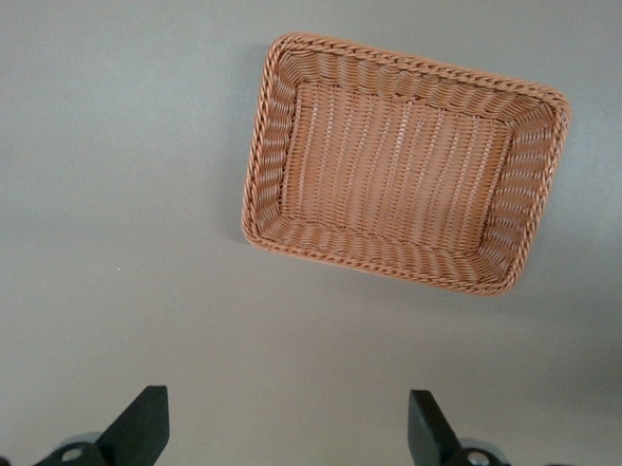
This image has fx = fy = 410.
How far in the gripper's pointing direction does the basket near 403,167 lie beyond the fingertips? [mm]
375 millimeters in the pointing direction.
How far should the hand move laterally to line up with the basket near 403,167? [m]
My estimate is 0.124 meters right.
